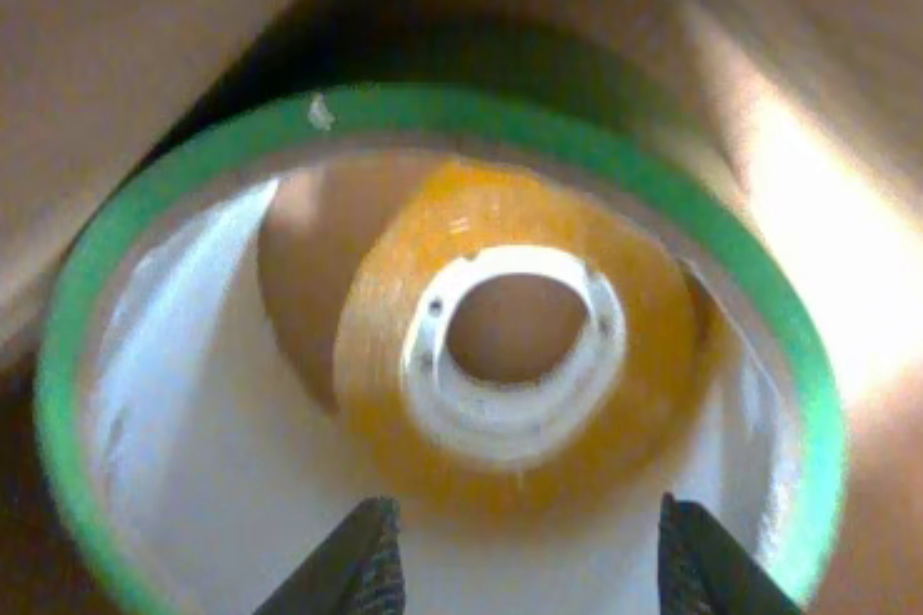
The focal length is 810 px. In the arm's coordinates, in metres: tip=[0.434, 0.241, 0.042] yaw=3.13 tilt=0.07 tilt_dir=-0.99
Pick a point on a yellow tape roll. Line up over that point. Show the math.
Yellow tape roll: at (476, 208)
Going straight down, the gripper lands at: (544, 343)
Offset right in the picture ~ -0.011 m
Offset up in the picture ~ 0.024 m
Picture right, in the arm's axes = (cos(yaw), sin(yaw)) = (cos(3.13), sin(3.13)) = (-1.000, 0.012)
Picture up, in the arm's axes = (-sin(yaw), cos(yaw)) = (-0.012, -1.000)
Move = offset right * picture right + offset up * picture up = -0.011 * (-1.000, 0.012) + 0.024 * (-0.012, -1.000) = (0.011, -0.024) m
New position = tip + move = (0.434, 0.241) + (0.011, -0.024) = (0.445, 0.217) m
Length of the move = sqrt(0.011**2 + (-0.024)**2) = 0.026 m
Lined up already (within 0.02 m)? 0.026 >= 0.02, so no
